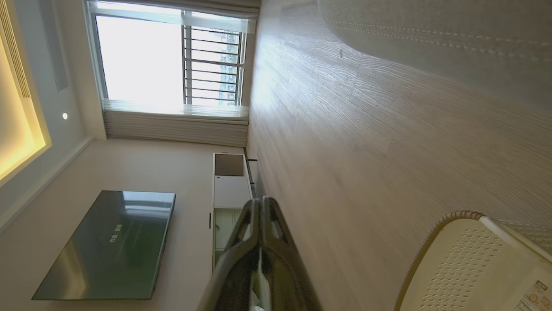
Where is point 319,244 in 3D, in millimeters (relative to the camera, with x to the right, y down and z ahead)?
(203, 420, 1241)

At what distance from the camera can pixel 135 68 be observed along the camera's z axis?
3.277m

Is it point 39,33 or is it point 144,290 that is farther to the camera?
point 39,33

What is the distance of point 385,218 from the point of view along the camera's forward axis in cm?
78.2

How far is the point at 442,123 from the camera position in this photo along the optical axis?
604mm

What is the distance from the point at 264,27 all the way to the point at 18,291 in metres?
3.020

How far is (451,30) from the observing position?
0.621 feet

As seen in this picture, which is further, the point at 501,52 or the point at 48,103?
the point at 48,103

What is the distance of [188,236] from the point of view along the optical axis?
83.53 inches

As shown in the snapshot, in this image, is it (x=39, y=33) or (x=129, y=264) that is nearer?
(x=129, y=264)

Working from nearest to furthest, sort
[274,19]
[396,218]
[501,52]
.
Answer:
[501,52] → [396,218] → [274,19]

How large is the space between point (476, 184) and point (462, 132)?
10.8 centimetres

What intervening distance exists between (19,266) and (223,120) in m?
2.584

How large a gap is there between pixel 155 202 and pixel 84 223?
565 mm

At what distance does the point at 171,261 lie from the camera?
1.875 metres

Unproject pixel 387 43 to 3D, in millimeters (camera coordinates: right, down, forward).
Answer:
(117, -117, 284)

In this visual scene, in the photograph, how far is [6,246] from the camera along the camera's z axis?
1.736 m

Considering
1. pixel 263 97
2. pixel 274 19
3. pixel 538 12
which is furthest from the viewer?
pixel 263 97

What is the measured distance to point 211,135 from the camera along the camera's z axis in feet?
12.112

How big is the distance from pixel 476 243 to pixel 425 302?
13.2 centimetres

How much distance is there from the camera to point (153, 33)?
124.25 inches

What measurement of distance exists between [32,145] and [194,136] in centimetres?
179.5

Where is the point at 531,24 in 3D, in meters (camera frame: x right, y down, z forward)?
(0.122, -0.063, 0.128)
